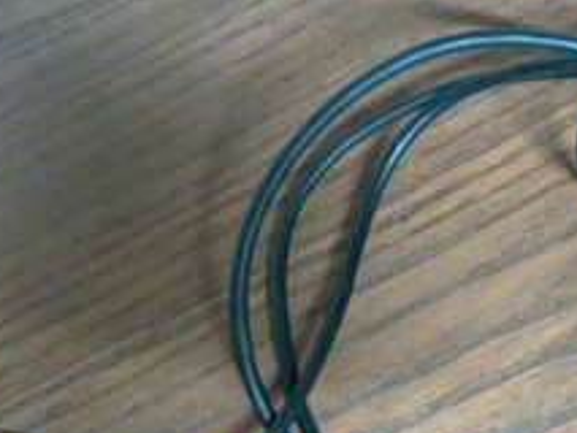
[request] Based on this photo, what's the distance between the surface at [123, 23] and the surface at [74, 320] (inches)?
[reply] Somewhere around 3.6 in.
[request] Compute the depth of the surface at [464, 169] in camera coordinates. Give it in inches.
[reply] 10.2 in or so.
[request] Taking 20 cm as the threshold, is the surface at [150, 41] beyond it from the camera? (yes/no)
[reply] Yes.
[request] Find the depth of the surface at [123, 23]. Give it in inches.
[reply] Roughly 11.0 in from the viewpoint.
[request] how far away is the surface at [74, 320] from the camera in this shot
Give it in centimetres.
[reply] Its depth is about 25.2 cm.
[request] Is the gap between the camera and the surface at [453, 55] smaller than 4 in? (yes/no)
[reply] No.
